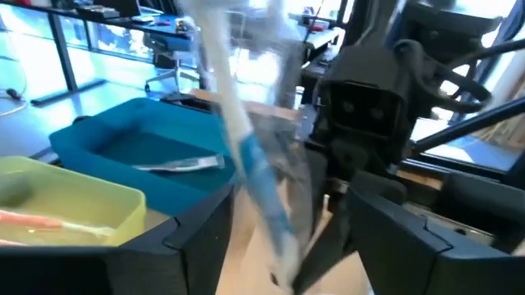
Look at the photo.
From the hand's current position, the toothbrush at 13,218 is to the left.
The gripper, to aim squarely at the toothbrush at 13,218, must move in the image down.
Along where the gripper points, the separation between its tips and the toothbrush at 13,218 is 12.4 cm.
